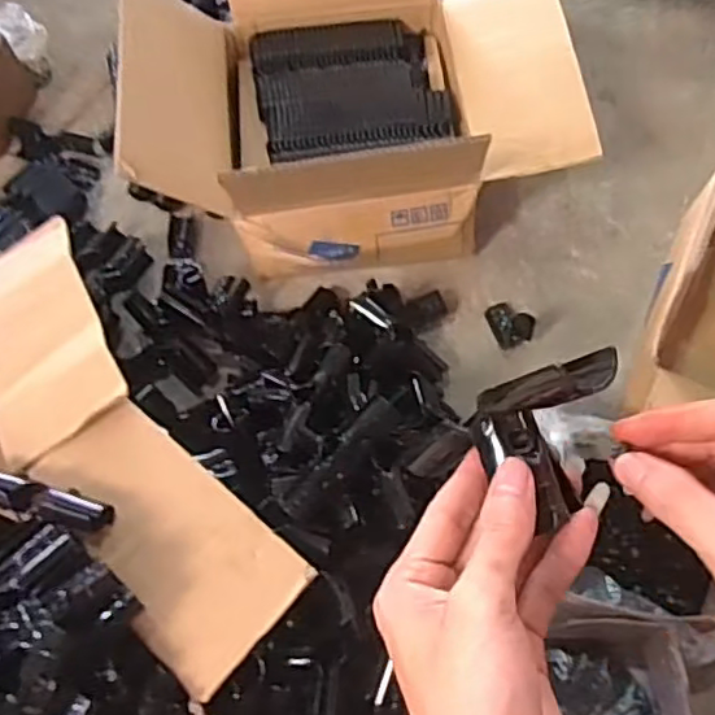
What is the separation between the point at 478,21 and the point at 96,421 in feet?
2.118

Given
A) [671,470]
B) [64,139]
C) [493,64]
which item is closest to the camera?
[671,470]

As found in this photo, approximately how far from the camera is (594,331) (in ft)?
2.965

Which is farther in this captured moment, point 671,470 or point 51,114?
point 51,114

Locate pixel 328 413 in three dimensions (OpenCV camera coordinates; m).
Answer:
(-0.026, 0.056, 0.791)

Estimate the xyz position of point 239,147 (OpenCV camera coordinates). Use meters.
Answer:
(-0.141, -0.258, 0.987)

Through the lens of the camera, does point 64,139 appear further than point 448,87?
Yes

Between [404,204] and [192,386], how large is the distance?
31.5 centimetres

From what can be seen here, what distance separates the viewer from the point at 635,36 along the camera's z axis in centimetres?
112.3

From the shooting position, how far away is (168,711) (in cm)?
62.3

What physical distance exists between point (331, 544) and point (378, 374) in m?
0.223

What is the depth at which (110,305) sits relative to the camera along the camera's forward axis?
95.9 cm

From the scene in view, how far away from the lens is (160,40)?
906 mm

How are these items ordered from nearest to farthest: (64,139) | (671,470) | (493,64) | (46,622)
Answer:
1. (671,470)
2. (46,622)
3. (493,64)
4. (64,139)

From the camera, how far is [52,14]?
1.223 m

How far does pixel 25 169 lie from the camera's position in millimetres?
1078

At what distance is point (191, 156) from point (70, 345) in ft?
0.845

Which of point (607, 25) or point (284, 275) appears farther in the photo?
point (607, 25)

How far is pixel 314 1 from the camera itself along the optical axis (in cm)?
101.7

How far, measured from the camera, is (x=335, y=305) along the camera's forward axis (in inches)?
36.11

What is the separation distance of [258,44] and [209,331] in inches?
15.84

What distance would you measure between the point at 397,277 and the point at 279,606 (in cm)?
45.0

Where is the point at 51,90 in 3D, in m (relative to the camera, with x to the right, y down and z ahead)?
(-0.428, -0.377, 1.151)
